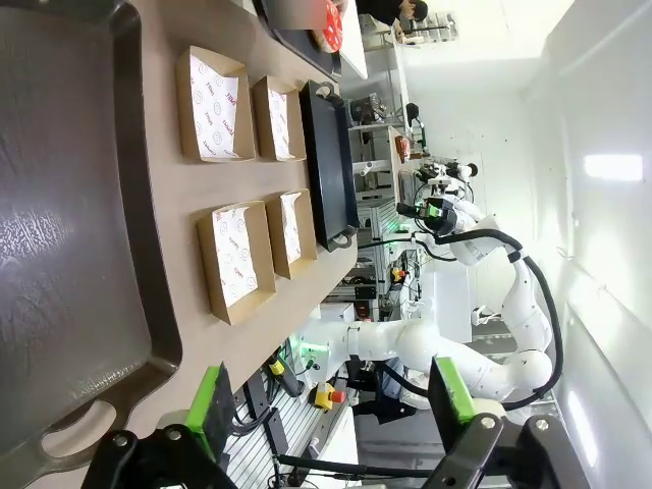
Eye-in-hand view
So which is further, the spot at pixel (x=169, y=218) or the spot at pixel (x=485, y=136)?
The farther one is the spot at pixel (x=485, y=136).

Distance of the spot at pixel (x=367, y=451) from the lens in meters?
Looks like 3.49 metres.

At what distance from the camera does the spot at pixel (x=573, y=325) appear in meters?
Somewhere near 3.45 metres.

